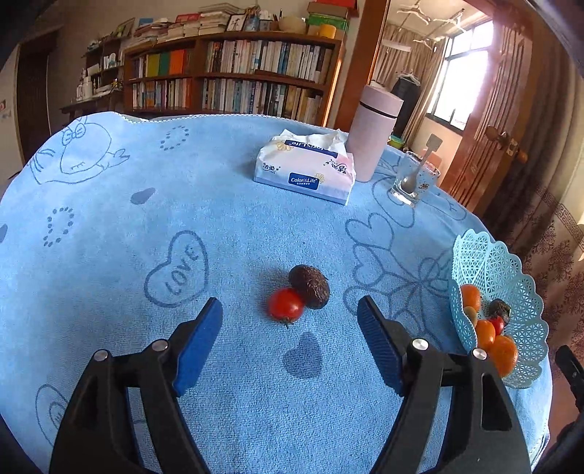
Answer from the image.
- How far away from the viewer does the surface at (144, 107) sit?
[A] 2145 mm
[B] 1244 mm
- B
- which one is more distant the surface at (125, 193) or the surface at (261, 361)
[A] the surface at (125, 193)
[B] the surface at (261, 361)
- A
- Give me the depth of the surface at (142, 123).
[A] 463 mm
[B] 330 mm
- B
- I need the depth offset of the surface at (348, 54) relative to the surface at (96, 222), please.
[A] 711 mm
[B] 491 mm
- A
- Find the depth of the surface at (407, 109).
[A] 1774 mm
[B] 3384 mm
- B
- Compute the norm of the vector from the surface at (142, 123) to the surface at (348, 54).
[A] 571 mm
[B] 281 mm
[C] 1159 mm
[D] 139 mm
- C
